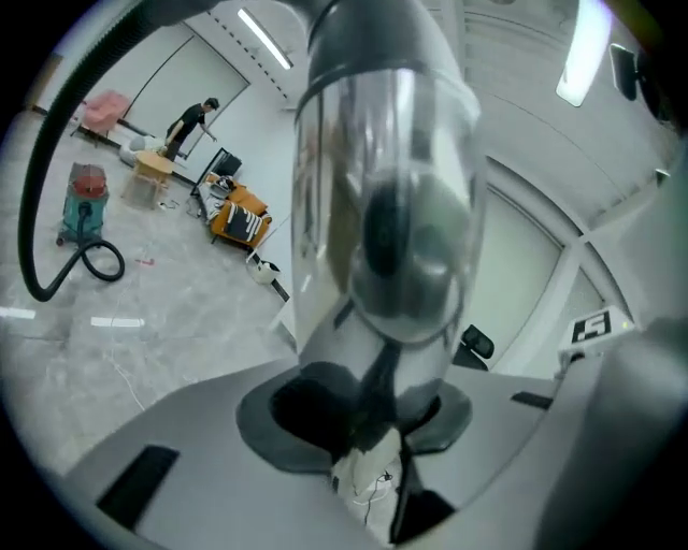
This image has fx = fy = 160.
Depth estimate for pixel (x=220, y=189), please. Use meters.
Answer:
1.937 m
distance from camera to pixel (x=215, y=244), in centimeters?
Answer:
164.5 cm
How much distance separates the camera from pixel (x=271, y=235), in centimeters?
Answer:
205.9 cm
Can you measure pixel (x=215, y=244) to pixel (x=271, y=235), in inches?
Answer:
28.5 in
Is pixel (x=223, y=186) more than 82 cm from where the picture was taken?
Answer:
yes
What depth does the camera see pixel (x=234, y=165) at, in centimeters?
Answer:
245.6 cm
